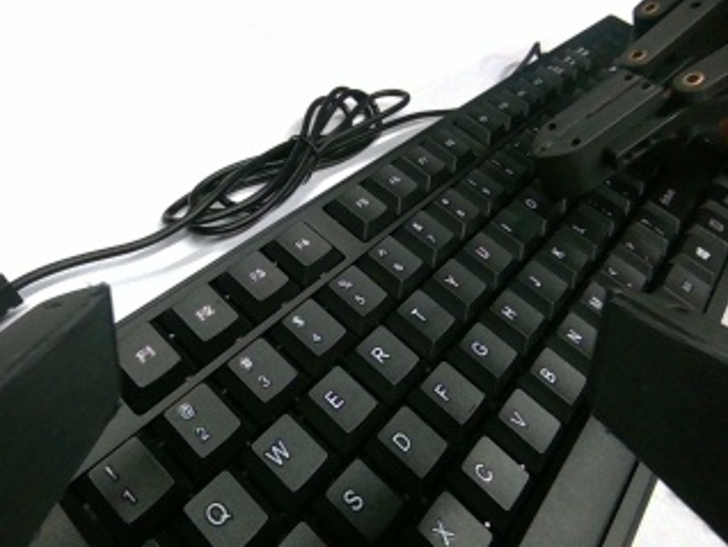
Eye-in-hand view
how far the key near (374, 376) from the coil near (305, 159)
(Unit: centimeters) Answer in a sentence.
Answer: Going straight from the key to the coil covers 9.7 cm.
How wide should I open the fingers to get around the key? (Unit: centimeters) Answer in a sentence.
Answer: Side to side, the width of the key is about 1.6 cm.
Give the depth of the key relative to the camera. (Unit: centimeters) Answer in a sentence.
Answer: The key is at a depth of 13.2 cm.
